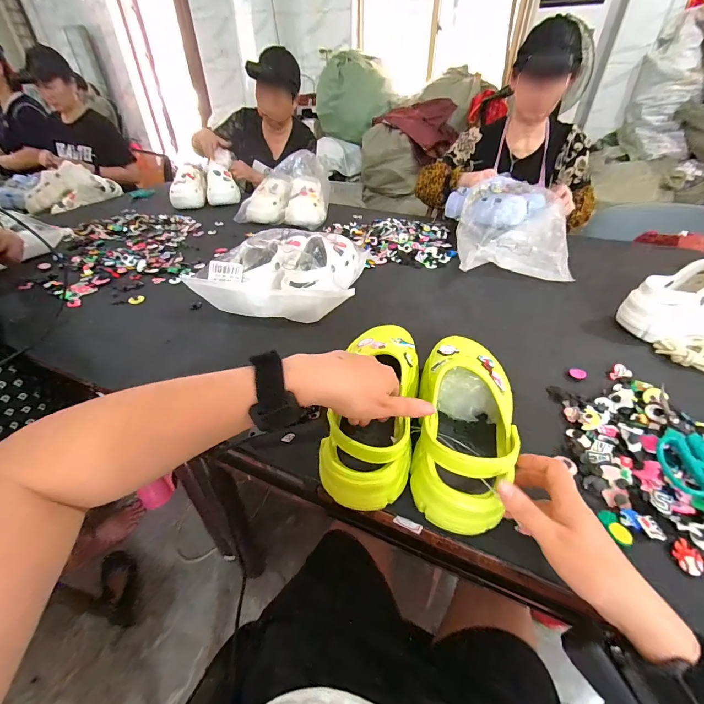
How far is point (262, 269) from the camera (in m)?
0.673
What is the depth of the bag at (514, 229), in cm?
87.6
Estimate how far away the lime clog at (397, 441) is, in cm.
42.5
